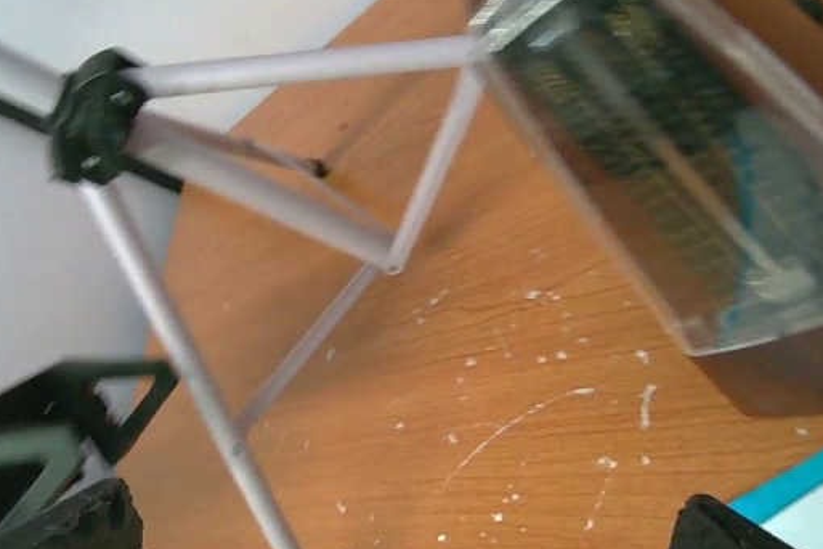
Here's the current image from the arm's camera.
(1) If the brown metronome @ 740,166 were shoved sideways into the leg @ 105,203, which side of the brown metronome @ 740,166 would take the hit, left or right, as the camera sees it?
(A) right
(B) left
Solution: B
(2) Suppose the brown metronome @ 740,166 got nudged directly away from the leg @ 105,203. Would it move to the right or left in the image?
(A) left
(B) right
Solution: B
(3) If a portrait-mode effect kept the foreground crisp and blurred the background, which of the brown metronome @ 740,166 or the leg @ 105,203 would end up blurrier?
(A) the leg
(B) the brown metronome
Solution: A
